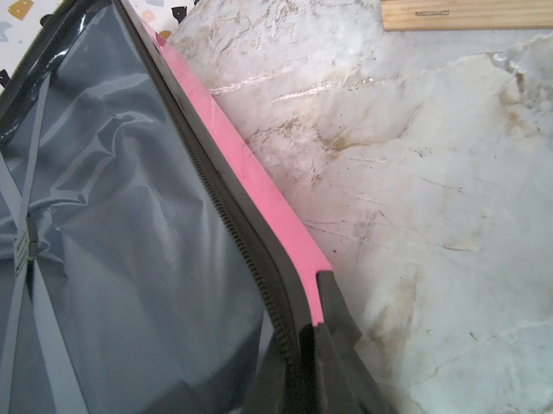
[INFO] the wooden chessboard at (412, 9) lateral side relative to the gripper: right
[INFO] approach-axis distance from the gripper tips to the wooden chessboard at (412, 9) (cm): 18.1
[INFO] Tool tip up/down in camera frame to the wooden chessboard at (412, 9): up
